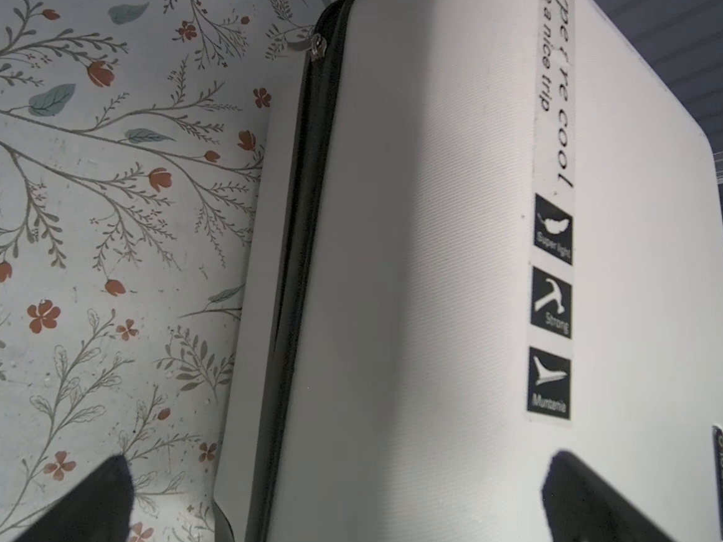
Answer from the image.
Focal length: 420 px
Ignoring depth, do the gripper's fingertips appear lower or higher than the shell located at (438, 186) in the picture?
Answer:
The gripper's fingertips are lower in the picture.
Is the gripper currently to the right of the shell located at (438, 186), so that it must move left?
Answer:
No.
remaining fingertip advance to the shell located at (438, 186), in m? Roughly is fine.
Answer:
Looking down the gripper's axis, the fingertips are behind the shell located at (438, 186) by 0.08 meters.
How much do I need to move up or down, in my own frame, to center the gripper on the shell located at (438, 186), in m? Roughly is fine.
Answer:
The gripper's vertical error to the shell located at (438, 186), expressed in its own frame, is 0.04 meters up.
